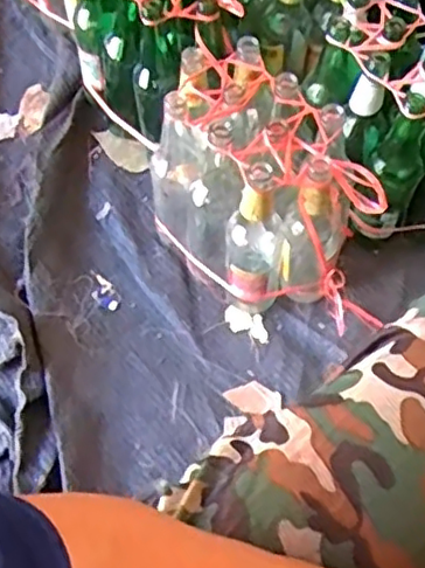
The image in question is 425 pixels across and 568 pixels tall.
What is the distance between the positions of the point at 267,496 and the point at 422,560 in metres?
0.09

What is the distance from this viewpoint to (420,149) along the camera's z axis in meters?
0.88

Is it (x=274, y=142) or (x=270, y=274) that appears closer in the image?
(x=274, y=142)

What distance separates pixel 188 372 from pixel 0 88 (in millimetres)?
545

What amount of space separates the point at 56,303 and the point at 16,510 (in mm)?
678

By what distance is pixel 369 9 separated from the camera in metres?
0.89

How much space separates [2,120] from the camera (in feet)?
3.63

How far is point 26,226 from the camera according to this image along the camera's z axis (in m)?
1.02

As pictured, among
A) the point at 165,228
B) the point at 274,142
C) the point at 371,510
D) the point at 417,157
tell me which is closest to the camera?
the point at 371,510

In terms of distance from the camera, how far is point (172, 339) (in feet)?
3.18

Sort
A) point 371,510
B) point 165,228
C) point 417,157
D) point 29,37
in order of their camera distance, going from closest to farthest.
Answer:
1. point 371,510
2. point 417,157
3. point 165,228
4. point 29,37

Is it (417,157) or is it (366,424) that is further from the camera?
(417,157)

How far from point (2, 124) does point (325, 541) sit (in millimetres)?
892

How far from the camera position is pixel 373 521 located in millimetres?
396

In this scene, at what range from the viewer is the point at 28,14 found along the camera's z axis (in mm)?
1232

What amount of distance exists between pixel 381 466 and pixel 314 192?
43.7 centimetres

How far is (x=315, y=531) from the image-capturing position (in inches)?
15.61

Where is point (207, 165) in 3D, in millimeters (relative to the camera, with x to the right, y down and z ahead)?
(-6, -143, 869)

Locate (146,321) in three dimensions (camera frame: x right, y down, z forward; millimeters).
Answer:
(-88, 50, 985)

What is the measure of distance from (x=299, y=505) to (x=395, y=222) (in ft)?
2.03

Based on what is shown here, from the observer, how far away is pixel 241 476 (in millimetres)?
426

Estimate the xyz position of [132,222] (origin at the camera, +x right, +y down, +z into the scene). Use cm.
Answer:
(-11.5, -8.9, 104.9)

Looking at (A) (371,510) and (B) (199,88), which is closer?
(A) (371,510)
